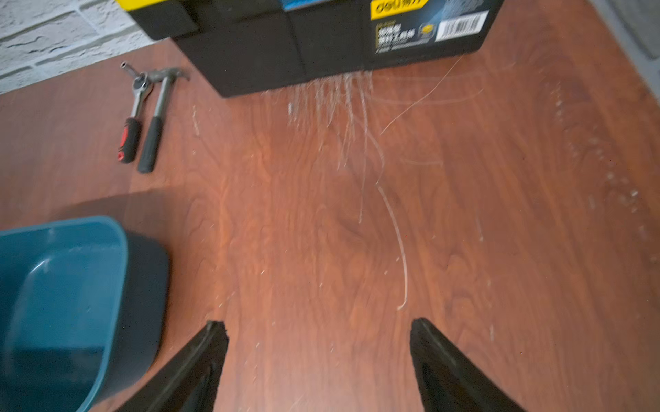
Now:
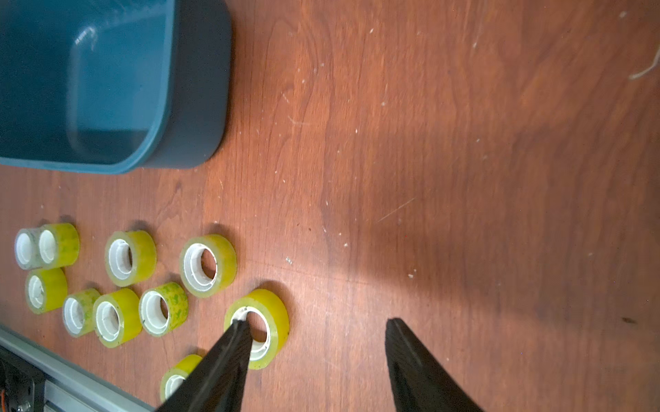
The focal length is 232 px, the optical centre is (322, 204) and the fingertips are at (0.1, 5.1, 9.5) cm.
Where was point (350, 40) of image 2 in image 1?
[250, 277]
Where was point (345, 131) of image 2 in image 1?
[250, 345]
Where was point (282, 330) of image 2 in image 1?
out of view
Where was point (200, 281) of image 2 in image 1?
out of view
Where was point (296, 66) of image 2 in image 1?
[215, 294]
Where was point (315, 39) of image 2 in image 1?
[228, 275]
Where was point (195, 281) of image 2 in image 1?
out of view
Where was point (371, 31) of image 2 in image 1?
[262, 272]
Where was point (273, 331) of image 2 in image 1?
out of view
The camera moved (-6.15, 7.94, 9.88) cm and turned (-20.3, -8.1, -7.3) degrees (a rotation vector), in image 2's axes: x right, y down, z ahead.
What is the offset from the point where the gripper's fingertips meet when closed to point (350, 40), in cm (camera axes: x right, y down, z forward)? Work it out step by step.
Match in image 1: (250, 277)
Lens distortion: small, but non-square pixels can throw off triangulation
Depth ≈ 15.9 cm
Right of the camera ≈ 1.9 cm
Down from the camera ≈ -10.5 cm
From the fingertips = (right, down, depth) − fingertips = (1.9, -10.5, 15.9) − (0.1, 5.1, 9.5) = (1.8, -15.6, 6.4) cm
Between the fingers? no
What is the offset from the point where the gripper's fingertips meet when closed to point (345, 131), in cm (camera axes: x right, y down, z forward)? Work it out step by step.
Match in image 1: (250, 345)
Lens distortion: small, but non-square pixels can throw off triangulation
Depth ≈ 16.0 cm
Right of the camera ≈ 1.6 cm
Down from the camera ≈ -4.7 cm
From the fingertips = (right, down, depth) − fingertips = (1.6, -4.7, 16.0) − (0.1, 5.1, 9.5) = (1.5, -9.8, 6.5) cm
Between the fingers? no
